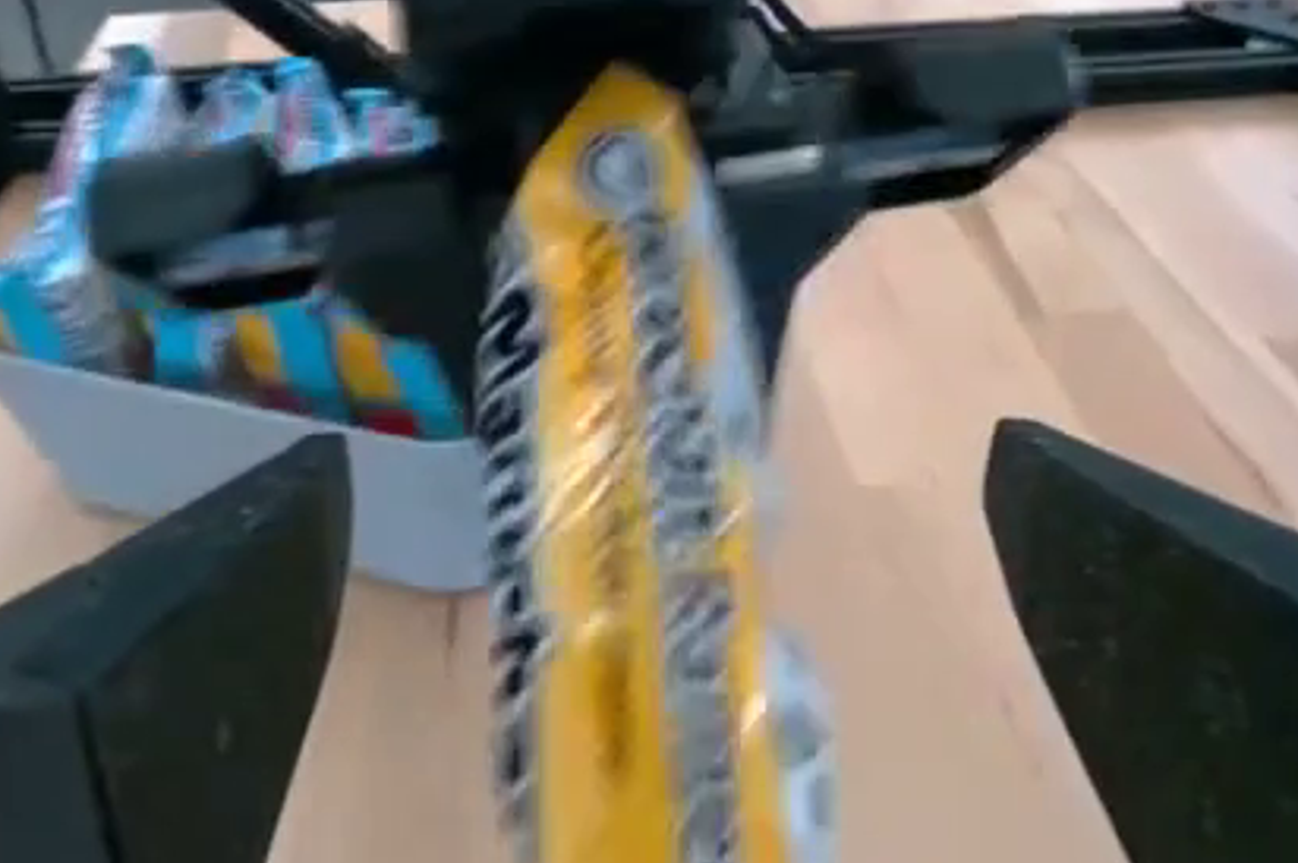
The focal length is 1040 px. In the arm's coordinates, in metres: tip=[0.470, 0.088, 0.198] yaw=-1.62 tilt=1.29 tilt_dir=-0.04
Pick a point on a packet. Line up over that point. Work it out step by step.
Packet: at (612, 540)
Going straight down, the gripper lands at: (664, 598)
Gap right in the image ≈ -0.005 m
Gap up in the image ≈ 0.007 m
Image right, in the arm's axes = (cos(yaw), sin(yaw)) = (cos(-1.62), sin(-1.62)) = (-0.049, -0.999)
Image up, in the arm's axes = (-sin(yaw), cos(yaw)) = (0.999, -0.049)
Move = gap right * image right + gap up * image up = -0.005 * (-0.049, -0.999) + 0.007 * (0.999, -0.049) = (0.007, 0.005) m
Target = tip + move = (0.470, 0.088) + (0.007, 0.005) = (0.477, 0.093) m
Distance to move = sqrt(0.007^2 + 0.005^2) = 0.009 m
Lined up before the move (within 0.02 m)? 0.009 < 0.02, so yes
